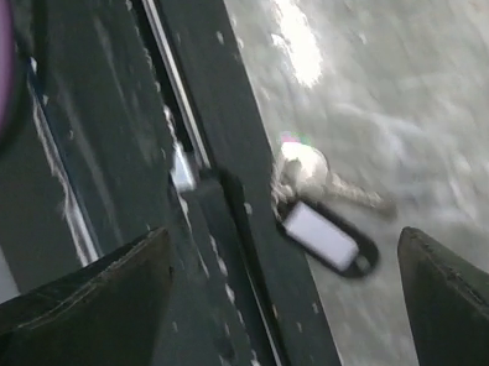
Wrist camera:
### How far should you strafe to line up with the small key at x=306, y=174 (millimeters)? Digits only. Use signs: + is right.
+7

### how far forward must the claw go to be level with the small key at x=306, y=174
(in millimeters) Digits only.
52

### What is the separation between the fingertips and the black-rimmed white tag (millimeters)? Digits only.
60

